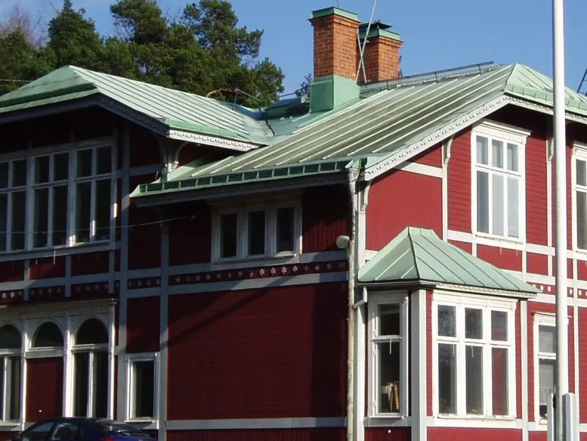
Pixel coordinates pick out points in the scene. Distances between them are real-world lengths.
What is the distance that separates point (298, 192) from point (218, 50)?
35.4m

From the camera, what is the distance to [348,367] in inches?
994

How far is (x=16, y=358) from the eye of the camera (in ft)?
102

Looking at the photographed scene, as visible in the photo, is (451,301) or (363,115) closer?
(451,301)

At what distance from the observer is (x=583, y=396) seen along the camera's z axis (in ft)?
96.0

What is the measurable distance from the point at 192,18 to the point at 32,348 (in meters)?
35.2

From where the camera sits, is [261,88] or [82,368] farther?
[261,88]

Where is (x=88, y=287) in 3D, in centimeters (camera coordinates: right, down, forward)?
(-408, 134, 2971)

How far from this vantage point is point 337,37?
31.7 metres

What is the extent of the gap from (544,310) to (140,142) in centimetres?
848

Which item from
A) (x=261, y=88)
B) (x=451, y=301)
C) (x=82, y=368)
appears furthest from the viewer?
(x=261, y=88)

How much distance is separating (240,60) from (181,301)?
35.8 meters

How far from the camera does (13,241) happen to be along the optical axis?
1231 inches

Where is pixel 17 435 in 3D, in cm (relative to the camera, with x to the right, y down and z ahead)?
(-531, 414, 2884)

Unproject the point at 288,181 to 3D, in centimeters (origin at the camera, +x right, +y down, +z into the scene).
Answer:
(-8, -67, 2579)

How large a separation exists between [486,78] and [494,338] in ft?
20.9

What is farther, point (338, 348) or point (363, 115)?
point (363, 115)

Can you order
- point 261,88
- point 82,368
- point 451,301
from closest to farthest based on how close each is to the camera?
point 451,301 < point 82,368 < point 261,88

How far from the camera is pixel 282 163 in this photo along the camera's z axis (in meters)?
27.2

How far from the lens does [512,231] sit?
28.7 meters

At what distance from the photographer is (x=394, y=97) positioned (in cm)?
3111

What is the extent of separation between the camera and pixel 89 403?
2954cm

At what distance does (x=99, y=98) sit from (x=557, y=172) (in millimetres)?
13895
